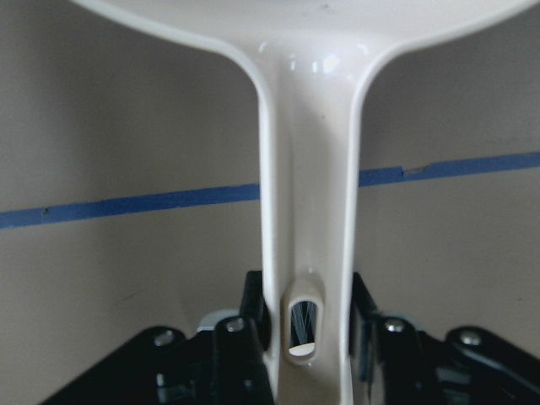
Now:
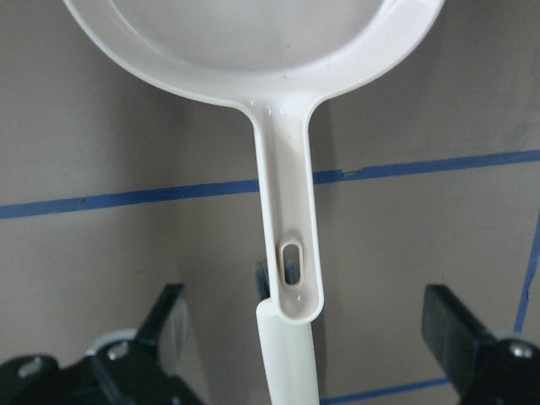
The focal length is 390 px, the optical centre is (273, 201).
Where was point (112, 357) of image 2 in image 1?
on the gripper
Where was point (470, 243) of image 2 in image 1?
out of view
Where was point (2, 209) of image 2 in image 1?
out of view
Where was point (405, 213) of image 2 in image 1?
[485, 223]
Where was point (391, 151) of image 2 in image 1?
[474, 139]
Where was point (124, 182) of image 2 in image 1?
[98, 187]
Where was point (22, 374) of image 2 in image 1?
on the gripper
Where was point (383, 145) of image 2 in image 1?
[462, 131]
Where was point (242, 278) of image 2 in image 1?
hidden
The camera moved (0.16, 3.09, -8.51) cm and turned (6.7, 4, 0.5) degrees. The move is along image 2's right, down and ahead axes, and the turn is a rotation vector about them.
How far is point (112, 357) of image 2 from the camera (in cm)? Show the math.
Match in image 1: it moves with the camera, so can't triangulate
Estimated depth ≈ 9.5 cm
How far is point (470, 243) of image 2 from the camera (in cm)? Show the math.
Match in image 1: out of view, so can't triangulate
Estimated depth ≈ 34.8 cm
